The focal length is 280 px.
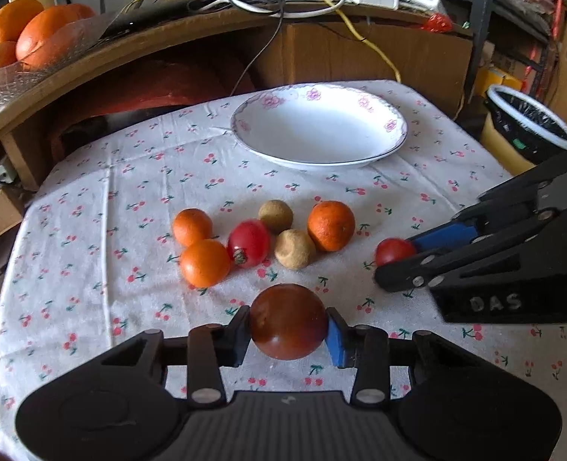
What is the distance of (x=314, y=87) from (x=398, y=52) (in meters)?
0.21

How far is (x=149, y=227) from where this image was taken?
0.720ft

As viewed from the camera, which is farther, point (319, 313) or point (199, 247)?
point (199, 247)

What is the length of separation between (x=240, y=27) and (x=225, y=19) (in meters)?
0.04

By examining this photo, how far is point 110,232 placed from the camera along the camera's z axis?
8.47 inches

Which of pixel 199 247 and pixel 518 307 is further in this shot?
pixel 199 247

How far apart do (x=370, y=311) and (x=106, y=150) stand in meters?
0.36

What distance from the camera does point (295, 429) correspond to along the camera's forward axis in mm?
47

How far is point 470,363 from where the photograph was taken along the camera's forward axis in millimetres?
64

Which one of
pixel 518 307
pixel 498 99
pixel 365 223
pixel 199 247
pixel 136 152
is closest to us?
pixel 518 307

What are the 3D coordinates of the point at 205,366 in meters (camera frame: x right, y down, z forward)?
(-0.023, 0.039, 0.072)

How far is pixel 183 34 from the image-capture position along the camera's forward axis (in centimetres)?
25.1

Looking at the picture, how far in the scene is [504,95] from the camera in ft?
1.57

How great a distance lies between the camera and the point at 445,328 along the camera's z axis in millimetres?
154

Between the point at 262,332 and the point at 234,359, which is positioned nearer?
the point at 234,359

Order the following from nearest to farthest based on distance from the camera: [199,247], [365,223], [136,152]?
[199,247] → [365,223] → [136,152]

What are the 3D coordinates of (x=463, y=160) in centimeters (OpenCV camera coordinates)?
(20.7, -8.4, 26.8)

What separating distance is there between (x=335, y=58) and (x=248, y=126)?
20.5 cm

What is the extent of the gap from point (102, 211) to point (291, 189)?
18.7 cm

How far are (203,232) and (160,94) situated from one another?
26.0 centimetres

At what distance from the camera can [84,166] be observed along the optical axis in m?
0.29

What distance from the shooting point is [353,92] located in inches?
12.33

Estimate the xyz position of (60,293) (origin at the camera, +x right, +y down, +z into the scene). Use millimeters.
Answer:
(-185, 48, 172)
